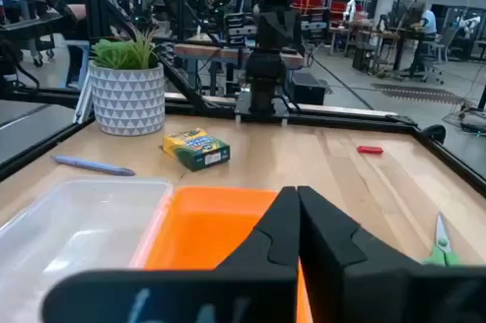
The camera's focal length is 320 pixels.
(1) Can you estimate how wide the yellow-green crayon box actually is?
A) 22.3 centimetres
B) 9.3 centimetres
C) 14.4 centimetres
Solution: B)
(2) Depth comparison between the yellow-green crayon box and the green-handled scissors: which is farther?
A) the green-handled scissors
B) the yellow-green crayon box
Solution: B)
